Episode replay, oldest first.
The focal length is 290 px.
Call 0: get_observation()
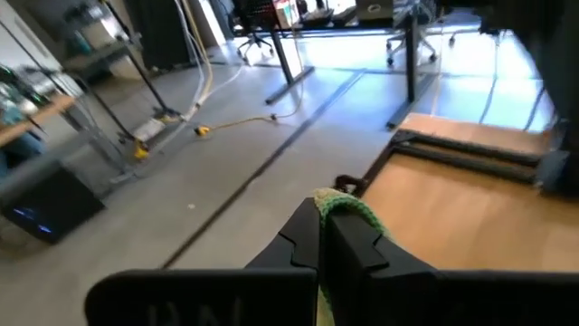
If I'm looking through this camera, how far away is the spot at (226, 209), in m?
2.08
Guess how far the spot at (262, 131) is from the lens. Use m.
2.72
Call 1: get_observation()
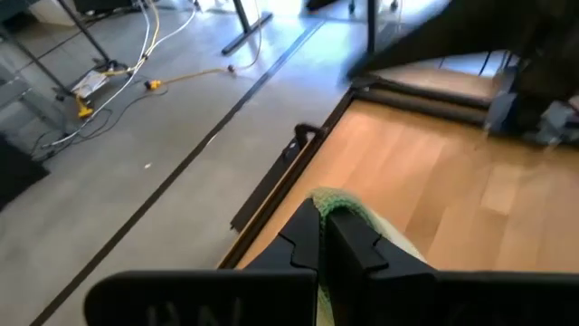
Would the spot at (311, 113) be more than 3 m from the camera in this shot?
No
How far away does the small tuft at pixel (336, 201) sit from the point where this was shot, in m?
0.10
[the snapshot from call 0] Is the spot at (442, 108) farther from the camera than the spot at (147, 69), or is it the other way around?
spot at (147, 69)
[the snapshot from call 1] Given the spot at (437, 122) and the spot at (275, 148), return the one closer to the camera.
spot at (437, 122)
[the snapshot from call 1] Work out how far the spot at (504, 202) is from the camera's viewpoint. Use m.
0.51
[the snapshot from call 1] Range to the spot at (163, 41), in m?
3.38
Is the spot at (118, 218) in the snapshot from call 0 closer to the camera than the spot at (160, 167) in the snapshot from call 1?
No
